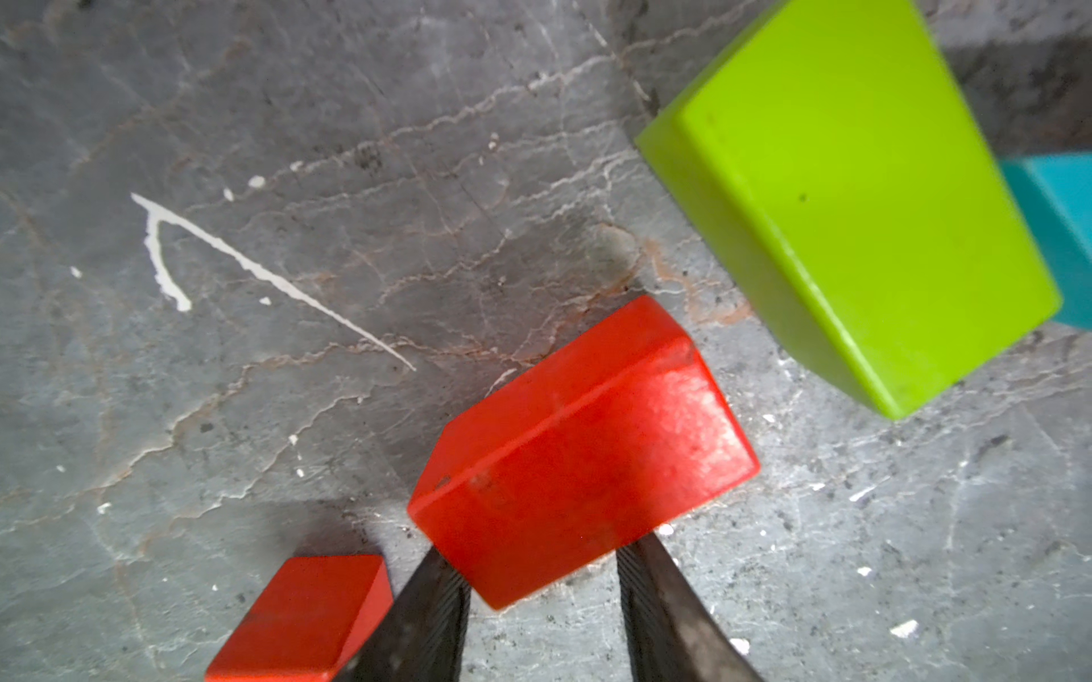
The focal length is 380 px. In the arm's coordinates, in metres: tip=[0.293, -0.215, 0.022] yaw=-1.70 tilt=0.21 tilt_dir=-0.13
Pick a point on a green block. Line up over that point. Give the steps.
Green block: at (817, 152)
Spot straight below the gripper: (545, 511)
Offset right in the image ≈ 0.038 m
Offset up in the image ≈ 0.082 m
Image right, in the arm's axes = (cos(yaw), sin(yaw)) = (cos(-1.70), sin(-1.70)) = (-0.129, -0.992)
Image up, in the arm's axes = (-sin(yaw), cos(yaw)) = (0.992, -0.129)
Move = offset right · image right + offset up · image up = 0.038 · (-0.129, -0.992) + 0.082 · (0.992, -0.129) = (0.076, -0.048) m
Target = tip + move = (0.293, -0.215) + (0.076, -0.048) = (0.369, -0.263) m
Distance to move = √(0.076² + (-0.048)²) = 0.090 m
Already lined up (within 0.02 m)? 0.090 ≥ 0.02, so no
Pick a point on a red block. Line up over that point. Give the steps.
Red block: at (324, 602)
Spot straight below the gripper: (545, 511)
Offset right in the image ≈ -0.057 m
Offset up in the image ≈ -0.014 m
Image right, in the arm's axes = (cos(yaw), sin(yaw)) = (cos(-1.70), sin(-1.70)) = (-0.129, -0.992)
Image up, in the arm's axes = (-sin(yaw), cos(yaw)) = (0.992, -0.129)
Move = offset right · image right + offset up · image up = -0.057 · (-0.129, -0.992) + (-0.014) · (0.992, -0.129) = (-0.007, 0.058) m
Target = tip + move = (0.293, -0.215) + (-0.007, 0.058) = (0.286, -0.157) m
Distance to move = √((-0.007)² + 0.058²) = 0.058 m
Already lined up (within 0.02 m)? 0.058 ≥ 0.02, so no
